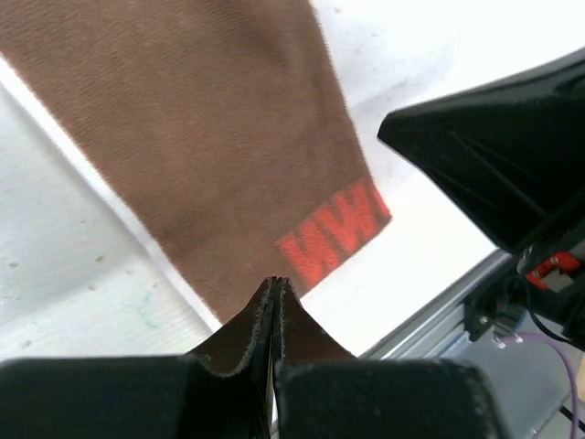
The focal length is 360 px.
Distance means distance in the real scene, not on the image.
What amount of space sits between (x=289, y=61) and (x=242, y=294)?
0.127 m

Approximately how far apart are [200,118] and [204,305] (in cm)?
10.9

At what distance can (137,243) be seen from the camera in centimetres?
17.9

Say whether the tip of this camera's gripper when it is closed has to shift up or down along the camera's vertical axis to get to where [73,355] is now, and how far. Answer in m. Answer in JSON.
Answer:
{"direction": "down", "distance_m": 0.043}

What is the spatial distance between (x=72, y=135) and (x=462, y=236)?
0.332 metres

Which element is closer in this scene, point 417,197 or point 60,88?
point 60,88

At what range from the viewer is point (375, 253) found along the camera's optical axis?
285 mm

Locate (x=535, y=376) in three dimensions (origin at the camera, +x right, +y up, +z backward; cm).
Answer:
(41.2, -26.7, -61.2)

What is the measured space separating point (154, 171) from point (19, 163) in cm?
5.1

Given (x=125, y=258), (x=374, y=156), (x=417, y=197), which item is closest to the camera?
(x=125, y=258)

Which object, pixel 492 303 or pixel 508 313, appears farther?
pixel 508 313

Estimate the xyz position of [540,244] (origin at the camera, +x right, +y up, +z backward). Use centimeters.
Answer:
(8.7, -0.8, -12.7)

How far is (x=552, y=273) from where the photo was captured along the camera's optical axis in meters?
0.123

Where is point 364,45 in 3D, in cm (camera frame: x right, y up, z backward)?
(4.1, 10.9, -21.8)

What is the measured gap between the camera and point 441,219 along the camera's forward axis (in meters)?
0.321

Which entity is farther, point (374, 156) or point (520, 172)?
point (374, 156)

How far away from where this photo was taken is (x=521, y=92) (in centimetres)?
12.0

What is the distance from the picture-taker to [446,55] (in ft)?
0.855

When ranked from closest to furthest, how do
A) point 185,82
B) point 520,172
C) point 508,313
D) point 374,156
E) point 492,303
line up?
point 520,172 → point 185,82 → point 374,156 → point 492,303 → point 508,313

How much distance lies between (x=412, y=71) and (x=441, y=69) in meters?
0.031

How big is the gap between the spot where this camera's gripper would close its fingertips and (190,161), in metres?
0.073

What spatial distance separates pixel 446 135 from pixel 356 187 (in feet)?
0.273

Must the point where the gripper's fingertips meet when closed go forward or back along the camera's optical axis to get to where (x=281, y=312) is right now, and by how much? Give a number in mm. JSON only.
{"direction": "back", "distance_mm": 46}

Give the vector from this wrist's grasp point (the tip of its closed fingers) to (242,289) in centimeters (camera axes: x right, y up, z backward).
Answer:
(-2.4, -1.4, -5.5)

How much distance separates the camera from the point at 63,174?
0.501ft

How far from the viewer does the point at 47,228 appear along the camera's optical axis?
0.156 meters

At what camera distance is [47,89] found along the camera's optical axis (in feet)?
0.438
